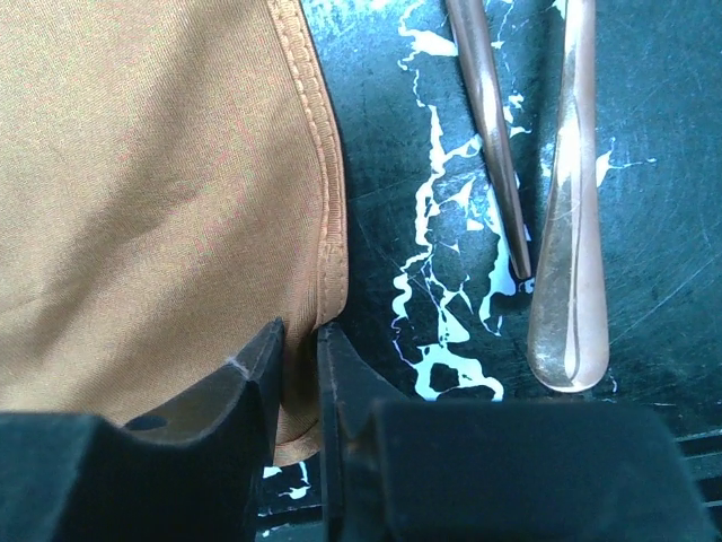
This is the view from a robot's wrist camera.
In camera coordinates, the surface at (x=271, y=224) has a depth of 14.0 cm.
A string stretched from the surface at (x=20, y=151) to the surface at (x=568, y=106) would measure 14.7 cm.
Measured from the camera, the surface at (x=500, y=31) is 12.2 cm away.
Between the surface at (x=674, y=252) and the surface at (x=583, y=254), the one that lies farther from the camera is the surface at (x=674, y=252).
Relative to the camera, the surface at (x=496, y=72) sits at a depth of 12.2 cm.
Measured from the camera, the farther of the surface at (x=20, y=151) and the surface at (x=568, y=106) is the surface at (x=20, y=151).
